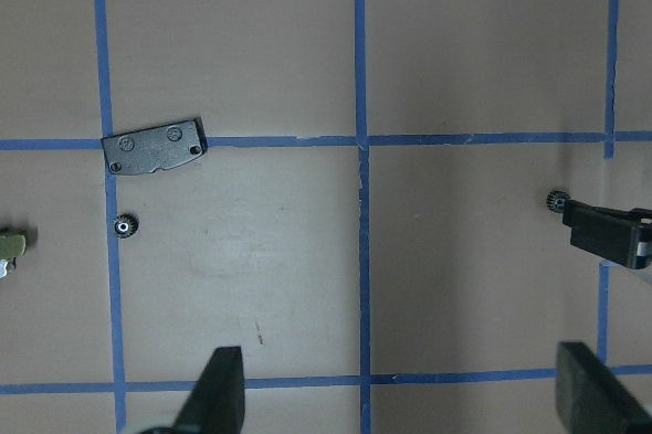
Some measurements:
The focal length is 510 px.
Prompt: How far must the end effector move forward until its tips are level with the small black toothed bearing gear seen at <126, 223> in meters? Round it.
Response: 0.32 metres

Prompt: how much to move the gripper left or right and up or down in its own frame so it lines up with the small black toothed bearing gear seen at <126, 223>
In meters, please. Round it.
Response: left: 0.23 metres, then down: 0.03 metres

